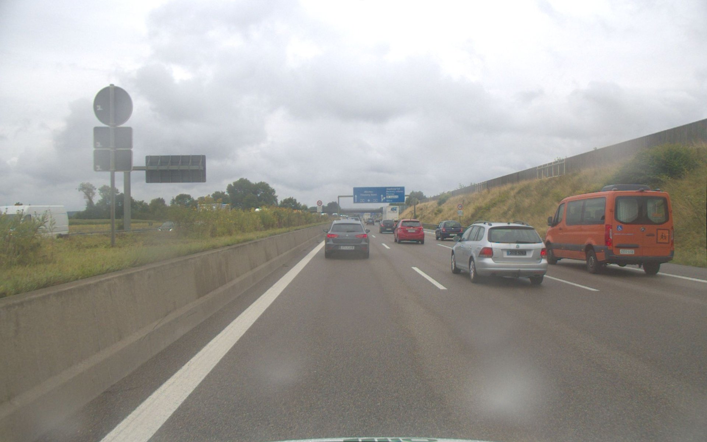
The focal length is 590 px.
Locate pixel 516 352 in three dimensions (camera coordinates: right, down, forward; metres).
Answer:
(1.84, 1.51, 6.97)

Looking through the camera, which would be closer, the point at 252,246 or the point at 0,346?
the point at 0,346

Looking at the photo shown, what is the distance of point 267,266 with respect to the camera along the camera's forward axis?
15675mm

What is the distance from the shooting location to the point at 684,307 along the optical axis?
1071cm

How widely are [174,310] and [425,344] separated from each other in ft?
10.4

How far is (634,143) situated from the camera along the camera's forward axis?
53162mm

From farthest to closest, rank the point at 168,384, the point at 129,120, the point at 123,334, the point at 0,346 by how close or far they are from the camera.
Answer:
the point at 129,120 → the point at 123,334 → the point at 168,384 → the point at 0,346

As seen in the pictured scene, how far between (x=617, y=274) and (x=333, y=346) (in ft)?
39.3

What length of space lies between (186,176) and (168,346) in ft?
206

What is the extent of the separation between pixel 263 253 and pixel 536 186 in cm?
6182

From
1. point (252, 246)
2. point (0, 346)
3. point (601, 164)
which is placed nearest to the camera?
point (0, 346)

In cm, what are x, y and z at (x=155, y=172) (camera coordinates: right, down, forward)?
(-2302, -488, 6718)

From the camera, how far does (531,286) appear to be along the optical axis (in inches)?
548

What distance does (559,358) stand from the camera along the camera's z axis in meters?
6.67

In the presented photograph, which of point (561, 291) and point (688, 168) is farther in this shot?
point (688, 168)

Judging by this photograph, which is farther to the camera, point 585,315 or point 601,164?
point 601,164

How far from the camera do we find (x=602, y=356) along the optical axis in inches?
267

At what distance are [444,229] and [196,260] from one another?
3427cm

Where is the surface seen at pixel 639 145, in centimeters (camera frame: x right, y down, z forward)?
(2462, -604, 5222)

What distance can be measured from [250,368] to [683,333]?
6053 mm

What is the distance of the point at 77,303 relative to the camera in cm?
496

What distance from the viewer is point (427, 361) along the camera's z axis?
645cm

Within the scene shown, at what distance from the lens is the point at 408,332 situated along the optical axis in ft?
26.3
